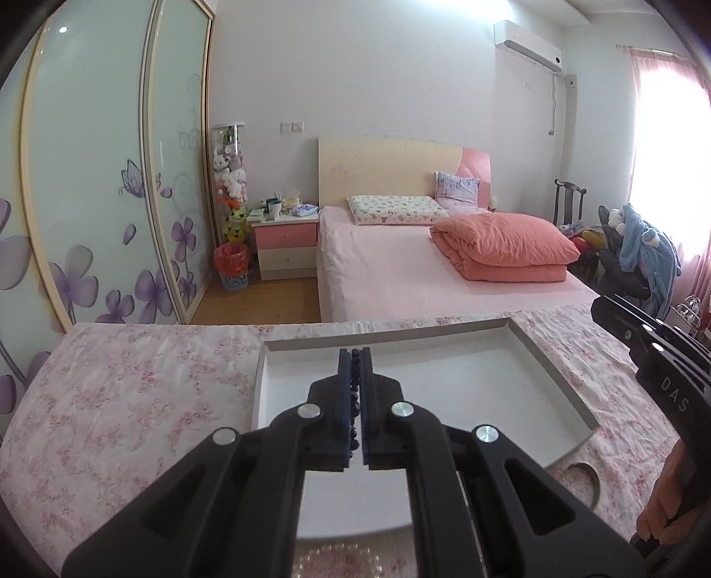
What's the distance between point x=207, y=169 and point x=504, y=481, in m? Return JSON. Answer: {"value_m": 2.26}
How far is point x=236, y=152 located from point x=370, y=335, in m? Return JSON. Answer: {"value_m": 1.86}
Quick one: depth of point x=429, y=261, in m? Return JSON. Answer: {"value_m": 1.29}
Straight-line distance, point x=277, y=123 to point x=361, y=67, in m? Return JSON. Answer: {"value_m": 0.79}
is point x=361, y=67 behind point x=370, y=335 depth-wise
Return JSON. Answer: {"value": true}
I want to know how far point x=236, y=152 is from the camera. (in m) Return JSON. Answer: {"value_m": 1.61}
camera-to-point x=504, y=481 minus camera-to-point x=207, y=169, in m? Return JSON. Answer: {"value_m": -1.67}
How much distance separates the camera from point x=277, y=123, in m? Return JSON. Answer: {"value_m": 1.71}
